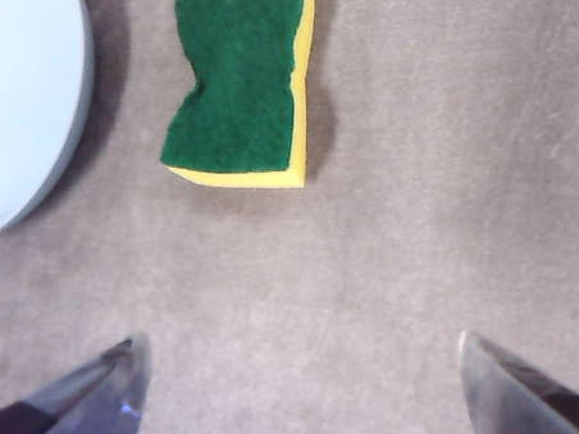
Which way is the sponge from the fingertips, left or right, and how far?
left: 28 mm
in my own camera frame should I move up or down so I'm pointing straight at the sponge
up
